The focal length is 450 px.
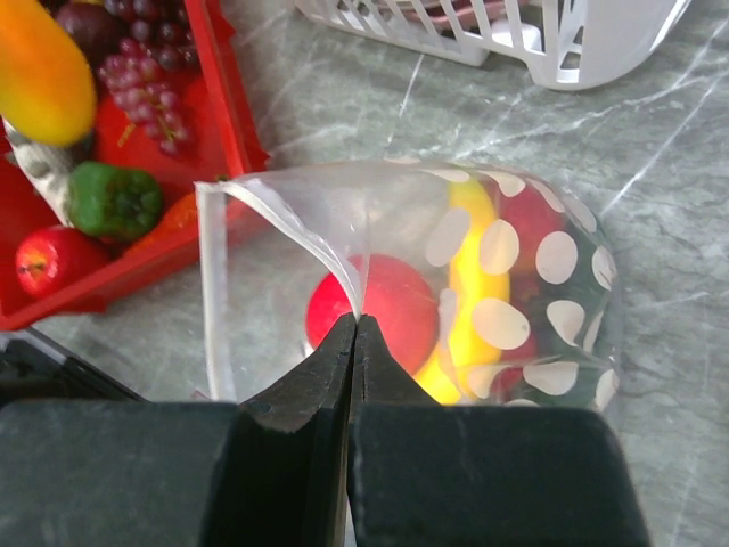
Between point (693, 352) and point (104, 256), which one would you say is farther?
point (104, 256)

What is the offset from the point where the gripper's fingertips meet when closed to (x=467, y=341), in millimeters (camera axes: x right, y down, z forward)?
(50, 15, 64)

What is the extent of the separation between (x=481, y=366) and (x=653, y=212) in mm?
194

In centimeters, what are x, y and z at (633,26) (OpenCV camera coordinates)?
(14.8, -13.9, 25.1)

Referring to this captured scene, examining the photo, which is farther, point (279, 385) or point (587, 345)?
point (587, 345)

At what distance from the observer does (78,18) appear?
432 millimetres

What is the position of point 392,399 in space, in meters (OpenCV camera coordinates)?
(0.003, 0.023, 0.080)

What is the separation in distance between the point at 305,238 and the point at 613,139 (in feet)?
0.904

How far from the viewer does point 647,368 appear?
30.1 cm

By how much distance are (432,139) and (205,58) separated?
0.196m

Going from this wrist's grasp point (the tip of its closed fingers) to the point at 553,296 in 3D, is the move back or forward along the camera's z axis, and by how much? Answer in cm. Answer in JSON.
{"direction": "forward", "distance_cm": 8.8}

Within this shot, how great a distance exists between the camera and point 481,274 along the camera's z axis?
0.217m

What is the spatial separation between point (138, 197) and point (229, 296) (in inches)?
5.01

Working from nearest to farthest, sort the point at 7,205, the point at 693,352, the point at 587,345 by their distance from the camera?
1. the point at 587,345
2. the point at 693,352
3. the point at 7,205

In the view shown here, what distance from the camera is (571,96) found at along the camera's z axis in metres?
0.339

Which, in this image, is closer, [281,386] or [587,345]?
[281,386]

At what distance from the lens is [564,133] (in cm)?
33.8

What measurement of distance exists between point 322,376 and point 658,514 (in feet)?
1.017

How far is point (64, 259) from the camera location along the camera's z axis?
1.351 ft

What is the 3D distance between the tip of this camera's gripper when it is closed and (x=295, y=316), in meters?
0.254

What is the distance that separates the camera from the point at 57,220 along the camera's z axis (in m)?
0.485

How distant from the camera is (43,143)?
297 mm

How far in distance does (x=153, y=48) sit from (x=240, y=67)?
8.6cm

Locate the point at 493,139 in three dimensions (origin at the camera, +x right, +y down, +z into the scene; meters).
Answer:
(0.096, -0.105, 0.355)

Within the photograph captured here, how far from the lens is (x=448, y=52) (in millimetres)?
348

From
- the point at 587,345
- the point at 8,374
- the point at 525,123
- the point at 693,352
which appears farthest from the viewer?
the point at 8,374

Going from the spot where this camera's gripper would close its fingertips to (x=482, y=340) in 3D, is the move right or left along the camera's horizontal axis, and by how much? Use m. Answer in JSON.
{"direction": "right", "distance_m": 0.058}
